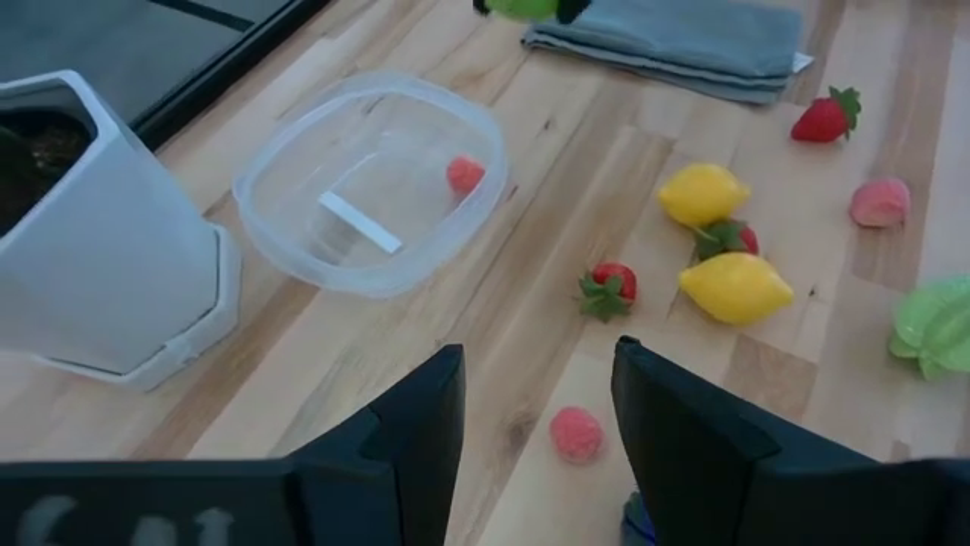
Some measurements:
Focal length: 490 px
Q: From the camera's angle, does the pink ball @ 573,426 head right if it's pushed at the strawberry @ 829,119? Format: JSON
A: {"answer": "yes"}
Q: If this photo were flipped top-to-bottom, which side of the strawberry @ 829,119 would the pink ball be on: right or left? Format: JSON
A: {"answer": "left"}
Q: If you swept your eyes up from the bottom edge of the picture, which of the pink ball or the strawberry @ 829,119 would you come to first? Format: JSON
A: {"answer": "the pink ball"}
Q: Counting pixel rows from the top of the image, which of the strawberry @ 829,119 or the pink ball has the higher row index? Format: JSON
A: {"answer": "the pink ball"}
